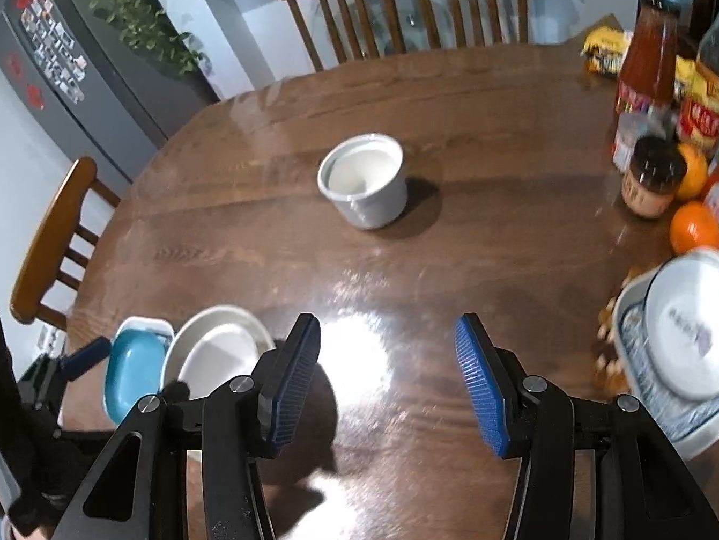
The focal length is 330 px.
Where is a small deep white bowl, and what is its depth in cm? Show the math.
Location: (361, 176)
Endpoints: (357, 136), (365, 229)
Apparent size = √((365 - 357)² + (229 - 136)²) = 93 px
Real size ≈ 9.8 cm
Distance from the camera = focal length × real size / apparent size = 330 × 9.8 / 93 = 34.8 cm
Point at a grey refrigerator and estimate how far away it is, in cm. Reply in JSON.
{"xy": [119, 130], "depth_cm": 102.4}
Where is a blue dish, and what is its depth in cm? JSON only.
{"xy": [138, 356], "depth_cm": 31.2}
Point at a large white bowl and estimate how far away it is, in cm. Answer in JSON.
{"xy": [221, 343], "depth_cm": 27.1}
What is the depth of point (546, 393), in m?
0.072
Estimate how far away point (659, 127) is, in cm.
26.2
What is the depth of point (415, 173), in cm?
37.4
